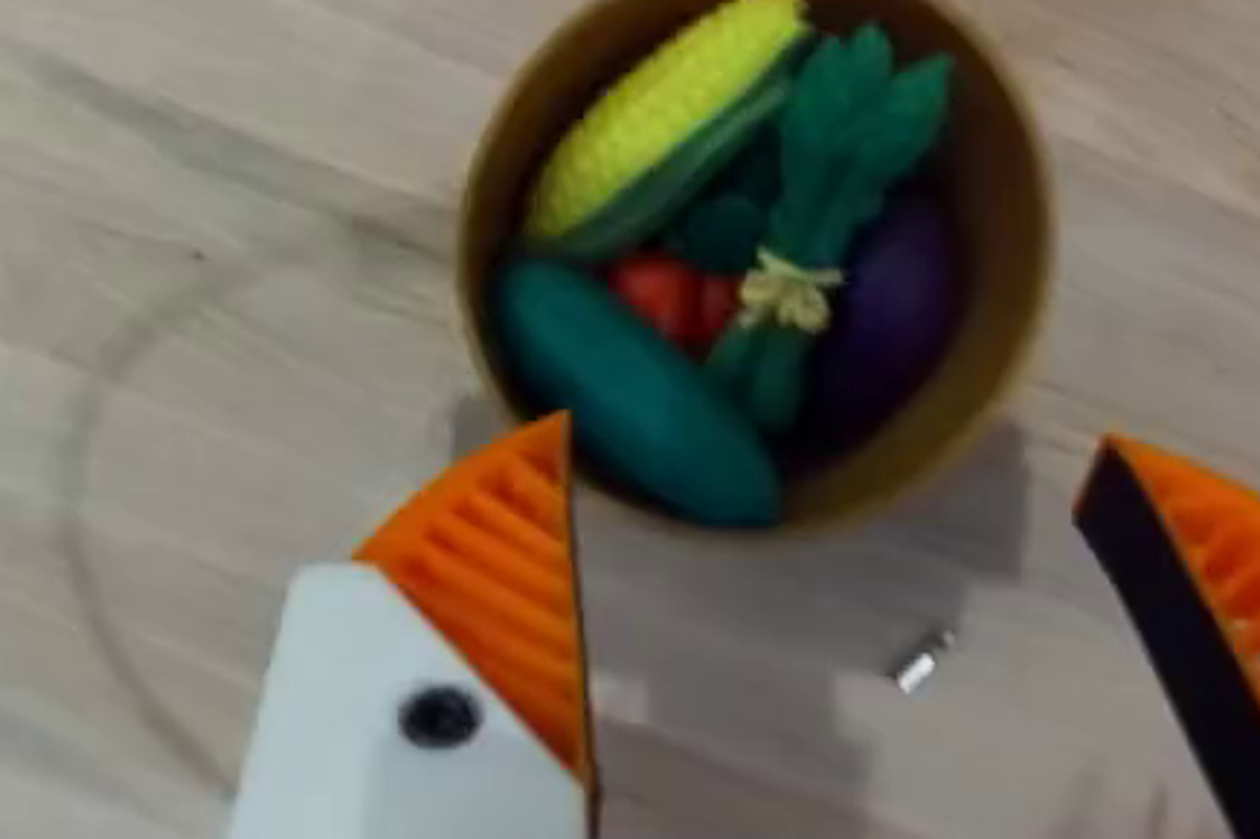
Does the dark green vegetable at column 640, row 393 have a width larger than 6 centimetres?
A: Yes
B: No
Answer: B
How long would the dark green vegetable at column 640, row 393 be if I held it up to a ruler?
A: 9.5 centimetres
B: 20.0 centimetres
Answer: A
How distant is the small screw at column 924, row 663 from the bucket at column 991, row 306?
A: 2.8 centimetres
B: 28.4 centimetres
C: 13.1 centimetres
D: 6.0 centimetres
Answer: C
